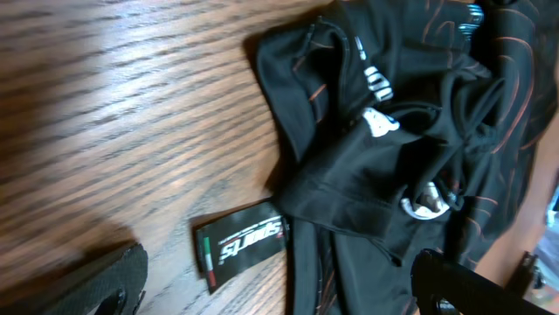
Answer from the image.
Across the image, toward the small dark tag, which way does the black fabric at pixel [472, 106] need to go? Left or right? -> Left.
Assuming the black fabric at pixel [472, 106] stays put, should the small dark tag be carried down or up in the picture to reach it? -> Up.
